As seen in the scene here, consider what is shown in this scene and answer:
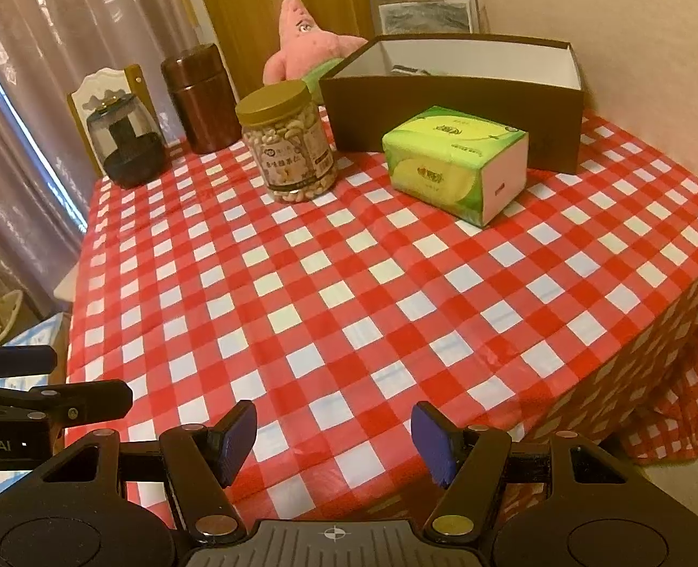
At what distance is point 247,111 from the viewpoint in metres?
0.432

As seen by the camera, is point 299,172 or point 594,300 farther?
point 299,172

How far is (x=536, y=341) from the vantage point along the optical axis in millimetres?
304

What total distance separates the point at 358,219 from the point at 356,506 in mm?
315

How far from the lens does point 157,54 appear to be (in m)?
1.263

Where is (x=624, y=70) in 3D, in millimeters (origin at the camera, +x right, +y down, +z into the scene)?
(424, -336, 451)

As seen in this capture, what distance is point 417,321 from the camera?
34.6cm

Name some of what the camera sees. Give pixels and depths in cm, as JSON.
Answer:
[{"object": "pink star-shaped plush toy", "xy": [308, 45], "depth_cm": 65.2}, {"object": "gold lid", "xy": [274, 103], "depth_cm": 42.7}, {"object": "open brown box", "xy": [454, 96], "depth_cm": 44.2}, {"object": "green soft tissue pack", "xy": [454, 161], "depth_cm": 37.1}]

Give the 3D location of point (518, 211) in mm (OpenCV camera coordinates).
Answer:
(188, -81, 416)

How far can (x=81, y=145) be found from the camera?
1.347 meters

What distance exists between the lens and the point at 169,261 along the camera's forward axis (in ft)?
1.578

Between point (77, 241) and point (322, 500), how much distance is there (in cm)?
183.1

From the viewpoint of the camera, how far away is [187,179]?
2.078 feet

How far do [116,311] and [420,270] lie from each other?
0.356 m

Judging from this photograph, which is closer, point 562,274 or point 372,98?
point 562,274

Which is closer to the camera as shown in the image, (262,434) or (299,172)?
(262,434)

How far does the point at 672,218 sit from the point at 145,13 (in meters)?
1.673

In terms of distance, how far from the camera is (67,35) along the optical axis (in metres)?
1.031
